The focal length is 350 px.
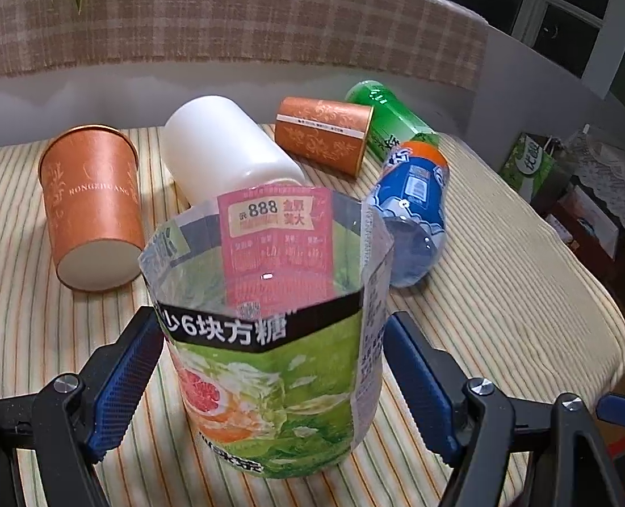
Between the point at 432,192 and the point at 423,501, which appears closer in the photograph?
the point at 423,501

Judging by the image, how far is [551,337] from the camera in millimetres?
258

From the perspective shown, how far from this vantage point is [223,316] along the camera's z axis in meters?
0.077

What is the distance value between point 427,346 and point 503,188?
16.21 inches

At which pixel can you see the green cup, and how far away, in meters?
(269, 347), 0.079 meters

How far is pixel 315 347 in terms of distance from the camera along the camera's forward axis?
0.083 m

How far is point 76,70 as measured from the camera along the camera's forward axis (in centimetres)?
25.9

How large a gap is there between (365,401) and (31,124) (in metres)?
0.405

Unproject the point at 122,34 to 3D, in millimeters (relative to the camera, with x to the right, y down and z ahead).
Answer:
(-182, -215, 255)

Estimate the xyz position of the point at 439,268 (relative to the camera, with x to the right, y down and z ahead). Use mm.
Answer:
(106, 14, 277)

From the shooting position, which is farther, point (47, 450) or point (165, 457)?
point (165, 457)

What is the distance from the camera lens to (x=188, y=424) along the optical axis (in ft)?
0.488

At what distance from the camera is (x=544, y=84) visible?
1.953 ft

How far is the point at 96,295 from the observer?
17.7cm

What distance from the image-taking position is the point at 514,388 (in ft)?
0.696

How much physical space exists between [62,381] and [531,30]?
2231mm

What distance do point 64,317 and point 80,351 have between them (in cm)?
2.5

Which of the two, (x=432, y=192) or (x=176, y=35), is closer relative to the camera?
(x=432, y=192)
